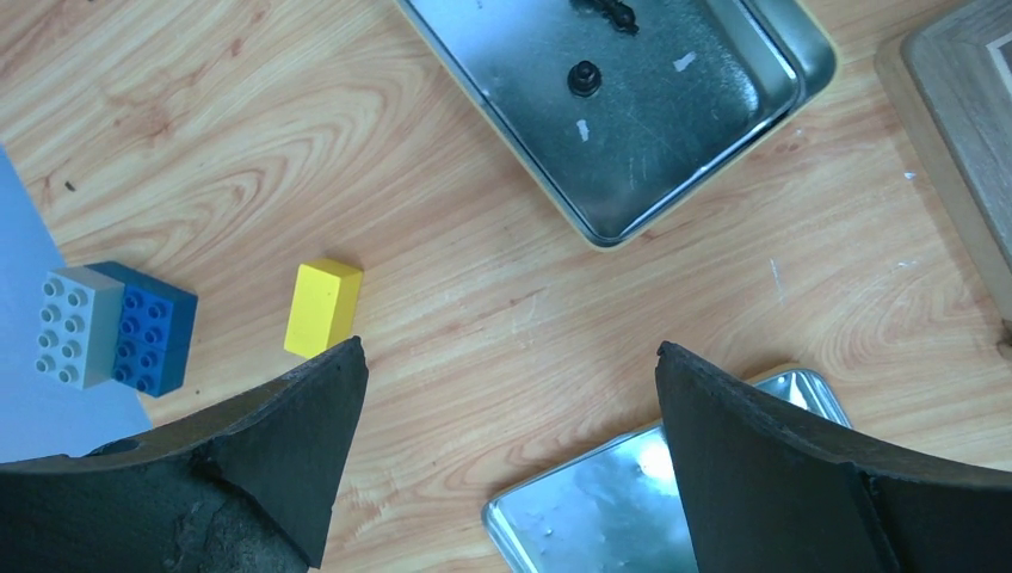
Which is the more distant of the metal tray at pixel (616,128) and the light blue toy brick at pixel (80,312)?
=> The light blue toy brick
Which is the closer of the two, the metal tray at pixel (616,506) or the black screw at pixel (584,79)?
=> The black screw
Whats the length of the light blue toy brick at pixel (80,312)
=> 67 mm
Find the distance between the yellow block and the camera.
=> 268 mm
